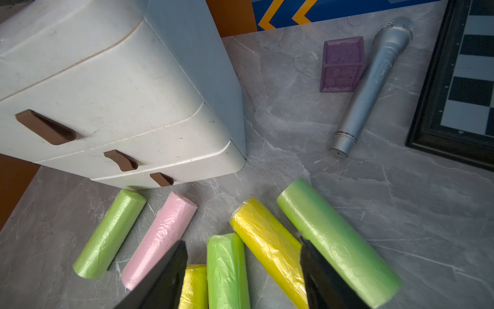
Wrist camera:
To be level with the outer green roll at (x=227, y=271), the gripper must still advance six centimetres.
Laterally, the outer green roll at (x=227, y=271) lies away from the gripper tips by two centimetres to the left.
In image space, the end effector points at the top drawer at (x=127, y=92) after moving up.
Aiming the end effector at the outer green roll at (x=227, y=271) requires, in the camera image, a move down.
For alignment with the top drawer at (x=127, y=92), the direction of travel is left.
